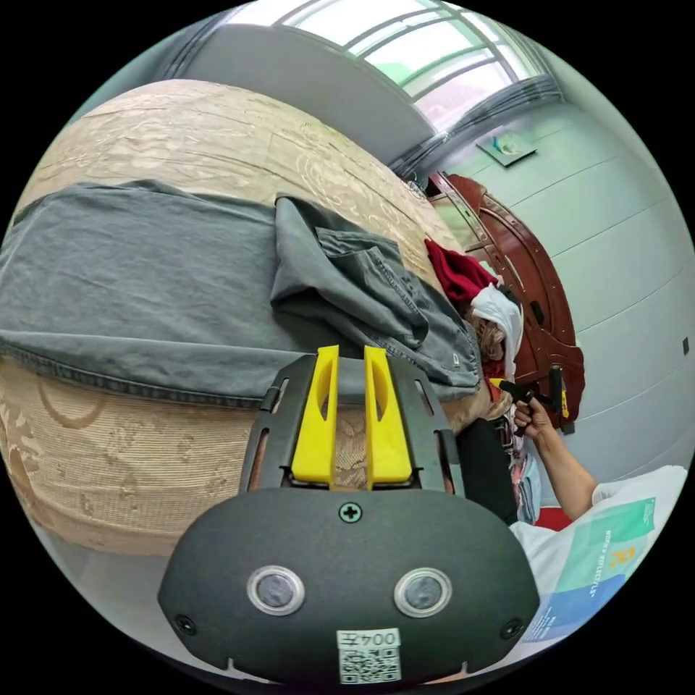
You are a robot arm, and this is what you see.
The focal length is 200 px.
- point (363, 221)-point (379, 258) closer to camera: Point (379, 258).
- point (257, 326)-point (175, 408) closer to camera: Point (175, 408).
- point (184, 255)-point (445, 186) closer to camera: Point (184, 255).
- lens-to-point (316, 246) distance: 26.8 centimeters.
